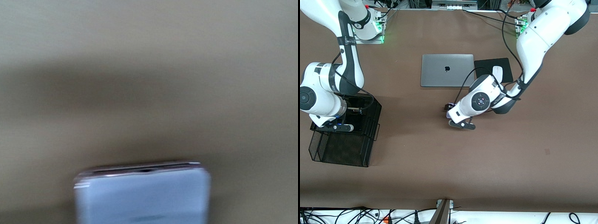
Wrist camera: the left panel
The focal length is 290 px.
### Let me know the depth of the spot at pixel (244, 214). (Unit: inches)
About 8.1 inches.

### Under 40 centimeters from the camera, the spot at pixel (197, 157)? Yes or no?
yes

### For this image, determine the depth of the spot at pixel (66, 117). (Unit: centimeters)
That's 15.7 centimeters.

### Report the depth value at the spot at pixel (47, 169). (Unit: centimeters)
It's about 16.0 centimeters away.

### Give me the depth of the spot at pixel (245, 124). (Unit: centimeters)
About 18.9 centimeters from the camera.

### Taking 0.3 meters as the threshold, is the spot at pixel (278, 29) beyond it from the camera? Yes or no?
no

